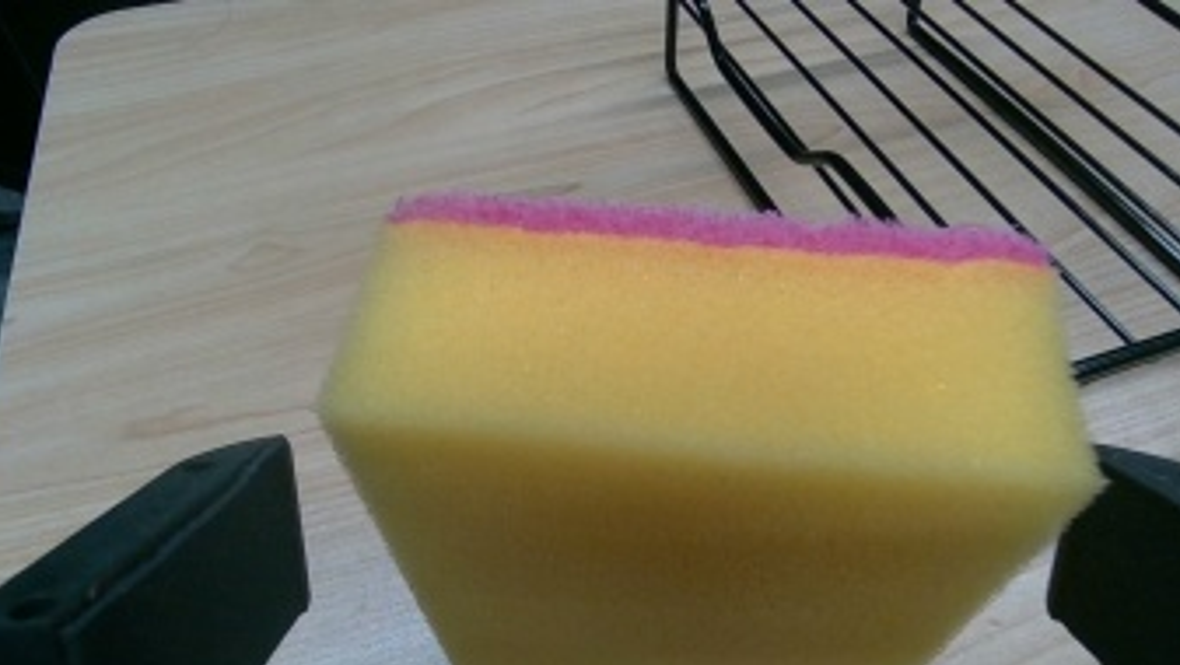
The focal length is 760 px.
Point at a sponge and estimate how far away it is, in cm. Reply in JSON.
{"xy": [705, 428], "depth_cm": 6.7}
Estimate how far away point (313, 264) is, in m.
0.23
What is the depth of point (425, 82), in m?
0.29
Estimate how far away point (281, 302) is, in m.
0.22
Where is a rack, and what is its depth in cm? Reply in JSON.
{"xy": [950, 113], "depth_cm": 27.5}
